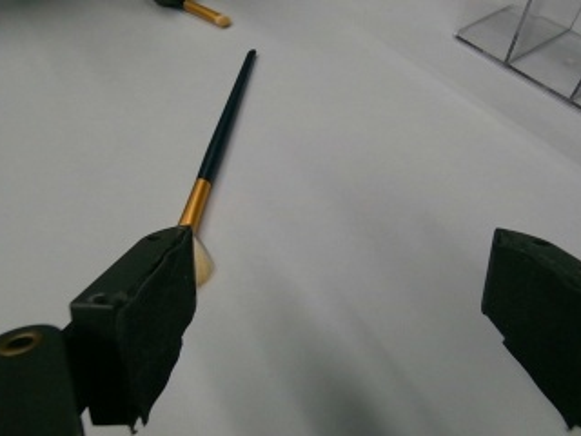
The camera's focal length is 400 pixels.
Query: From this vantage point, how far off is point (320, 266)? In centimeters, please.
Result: roughly 16.3 centimeters
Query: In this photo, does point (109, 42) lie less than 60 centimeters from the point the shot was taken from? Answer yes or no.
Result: yes
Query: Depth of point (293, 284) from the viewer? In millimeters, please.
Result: roughly 160 millimeters
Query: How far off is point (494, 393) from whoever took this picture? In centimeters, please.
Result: roughly 12.8 centimeters
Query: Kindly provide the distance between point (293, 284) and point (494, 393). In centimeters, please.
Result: roughly 8.0 centimeters
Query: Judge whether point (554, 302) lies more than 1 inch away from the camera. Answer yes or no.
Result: yes
